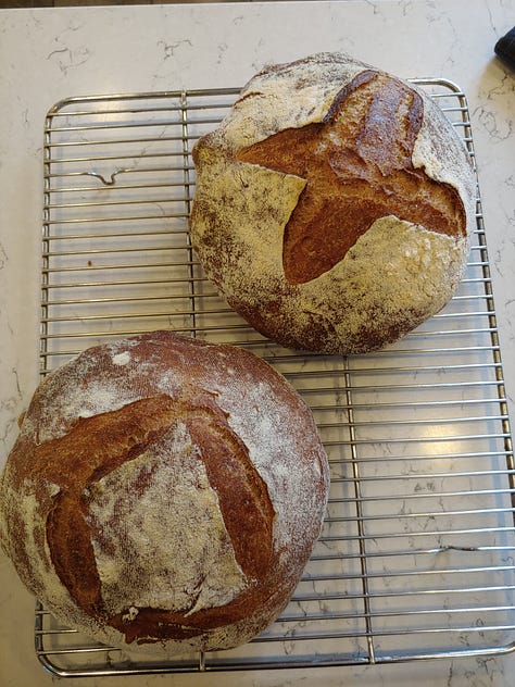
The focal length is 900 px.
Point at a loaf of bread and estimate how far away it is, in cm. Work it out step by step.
Pixel: (334, 205)
Edge pixels: (299, 60), (366, 351)
Span in pixels = √((366 - 299)² + (351 - 60)²) = 299 px
Actual span ≈ 21.5 cm
Distance from the camera = focal length · actual span / span in pixels = 900 · 21.5 / 299 = 64.7 cm
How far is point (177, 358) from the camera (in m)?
0.639
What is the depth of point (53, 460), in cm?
60.8
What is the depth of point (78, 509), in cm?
59.6
